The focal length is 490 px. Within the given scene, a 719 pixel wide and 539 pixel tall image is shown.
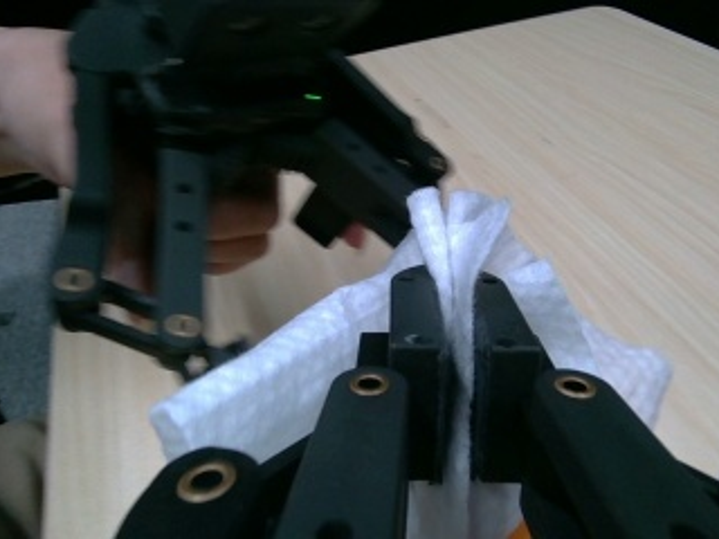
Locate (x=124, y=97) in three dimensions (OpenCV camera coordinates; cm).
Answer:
(-6.1, -4.5, 13.2)

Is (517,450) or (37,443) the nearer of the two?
(517,450)

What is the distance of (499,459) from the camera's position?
0.251 ft

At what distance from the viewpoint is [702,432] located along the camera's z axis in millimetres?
196

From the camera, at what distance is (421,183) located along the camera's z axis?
0.162 m

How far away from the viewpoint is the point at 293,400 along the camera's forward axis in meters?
0.088

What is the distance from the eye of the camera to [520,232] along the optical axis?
291 millimetres

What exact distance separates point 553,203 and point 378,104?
0.194 metres

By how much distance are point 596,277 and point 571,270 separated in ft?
0.044

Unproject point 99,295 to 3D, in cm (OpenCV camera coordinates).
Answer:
(-5.6, 0.6, 11.1)

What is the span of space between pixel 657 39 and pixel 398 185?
49.8 cm

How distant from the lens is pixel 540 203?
311 mm

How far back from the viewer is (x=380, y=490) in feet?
0.166

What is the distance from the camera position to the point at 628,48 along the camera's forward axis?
475 millimetres

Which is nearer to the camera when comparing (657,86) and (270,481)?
(270,481)

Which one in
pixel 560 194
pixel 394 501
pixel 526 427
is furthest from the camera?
pixel 560 194

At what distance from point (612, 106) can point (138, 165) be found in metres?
0.386

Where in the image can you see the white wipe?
(290, 364)
